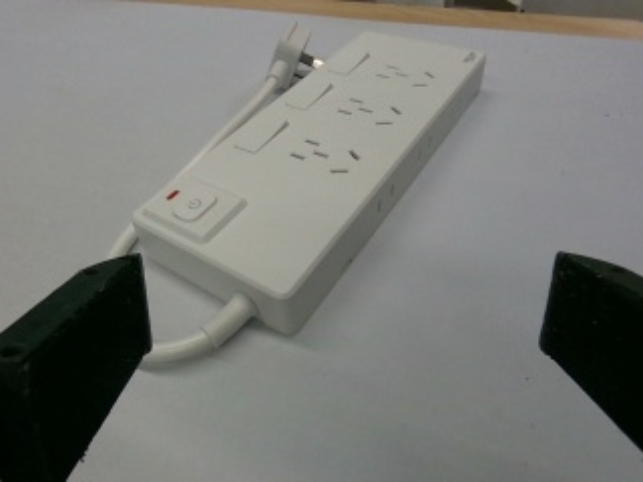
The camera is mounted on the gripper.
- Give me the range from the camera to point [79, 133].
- about 27.8 cm
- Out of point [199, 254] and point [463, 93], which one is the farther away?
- point [463, 93]
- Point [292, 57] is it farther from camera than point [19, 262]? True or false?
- true
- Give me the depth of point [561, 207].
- about 20.9 cm
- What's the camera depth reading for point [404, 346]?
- about 16.4 cm
